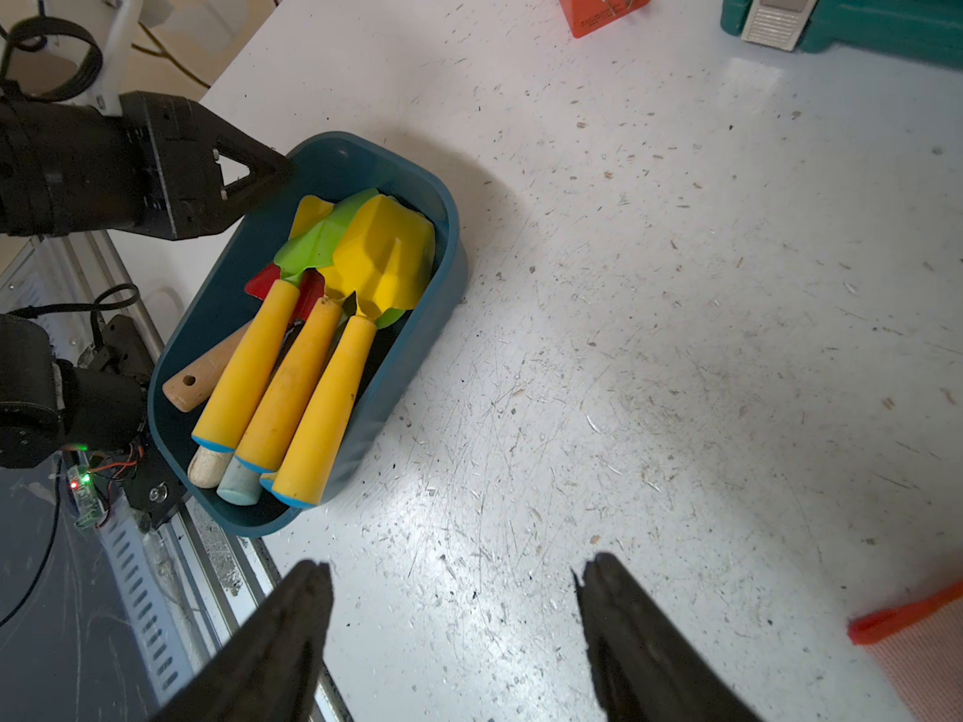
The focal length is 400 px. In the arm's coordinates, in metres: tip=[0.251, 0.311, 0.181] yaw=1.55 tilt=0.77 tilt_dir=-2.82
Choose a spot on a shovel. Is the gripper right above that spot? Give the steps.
Shovel: pixel (343, 368)
Where the gripper would land: (531, 511)
Offset right in the image ~ -0.101 m
Offset up in the image ~ 0.077 m
Image right, in the arm's axes = (cos(yaw), sin(yaw)) = (cos(1.55), sin(1.55)) = (0.021, 1.000)
Image up, in the arm's axes = (-sin(yaw), cos(yaw)) = (-1.000, 0.021)
Move = offset right * image right + offset up * image up = -0.101 * (0.021, 1.000) + 0.077 * (-1.000, 0.021) = (-0.079, -0.099) m
Goal = tip + move = (0.251, 0.311) + (-0.079, -0.099) = (0.172, 0.212) m
Distance to move = sqrt((-0.079)**2 + (-0.099)**2) = 0.127 m
Lined up (within 0.02 m)? 0.127 >= 0.02, so no
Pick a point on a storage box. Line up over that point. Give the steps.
Storage box: pixel (422, 186)
Where the gripper would land: (531, 511)
Offset right in the image ~ -0.055 m
Offset up in the image ~ 0.186 m
Image right, in the arm's axes = (cos(yaw), sin(yaw)) = (cos(1.55), sin(1.55)) = (0.021, 1.000)
Image up, in the arm's axes = (-sin(yaw), cos(yaw)) = (-1.000, 0.021)
Move = offset right * image right + offset up * image up = -0.055 * (0.021, 1.000) + 0.186 * (-1.000, 0.021) = (-0.187, -0.051) m
Goal = tip + move = (0.251, 0.311) + (-0.187, -0.051) = (0.064, 0.260) m
Distance to move = sqrt((-0.187)**2 + (-0.051)**2) = 0.194 m
Already lined up (within 0.02 m)? 0.194 >= 0.02, so no
